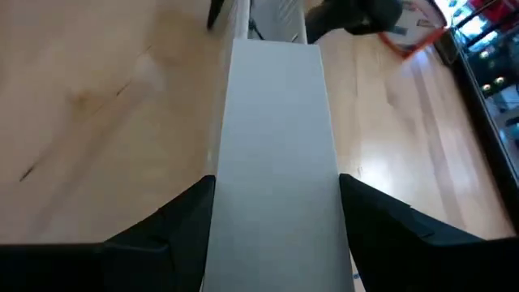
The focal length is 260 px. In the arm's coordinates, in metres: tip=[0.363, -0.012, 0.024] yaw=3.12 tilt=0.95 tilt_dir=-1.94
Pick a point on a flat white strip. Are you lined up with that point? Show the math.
Flat white strip: pixel (276, 154)
Going straight down, the gripper lands at: (285, 190)
Gap right in the image ≈ -0.010 m
Gap up in the image ≈ 0.009 m
Image right, in the arm's axes = (cos(yaw), sin(yaw)) = (cos(3.12), sin(3.12)) = (-1.000, 0.022)
Image up, in the arm's axes = (-sin(yaw), cos(yaw)) = (-0.022, -1.000)
Move = gap right × image right + gap up × image up = -0.010 × (-1.000, 0.022) + 0.009 × (-0.022, -1.000) = (0.010, -0.009) m
Goal = tip + move = (0.363, -0.012) + (0.010, -0.009) = (0.373, -0.021) m
Length of the move = √(0.010² + (-0.009)²) = 0.013 m
Lined up (within 0.02 m)? 0.013 < 0.02, so yes
